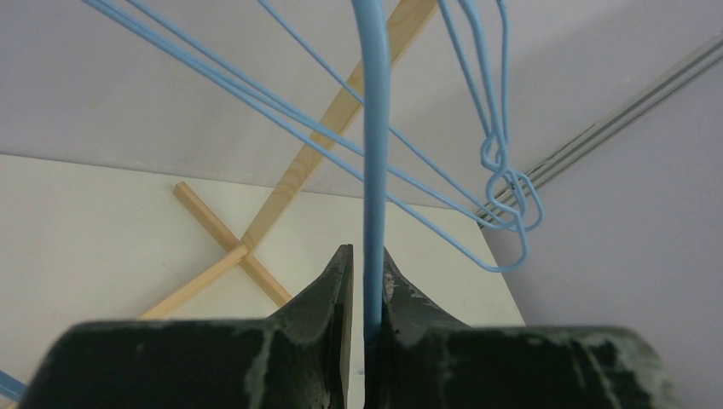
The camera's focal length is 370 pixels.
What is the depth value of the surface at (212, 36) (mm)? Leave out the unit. 393
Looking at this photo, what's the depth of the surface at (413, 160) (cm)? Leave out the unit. 69.3
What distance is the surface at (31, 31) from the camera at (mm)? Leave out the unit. 344
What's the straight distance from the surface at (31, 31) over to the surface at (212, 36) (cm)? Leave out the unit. 15.8
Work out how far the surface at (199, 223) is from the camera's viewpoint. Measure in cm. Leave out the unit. 52.3
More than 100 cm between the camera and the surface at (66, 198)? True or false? false
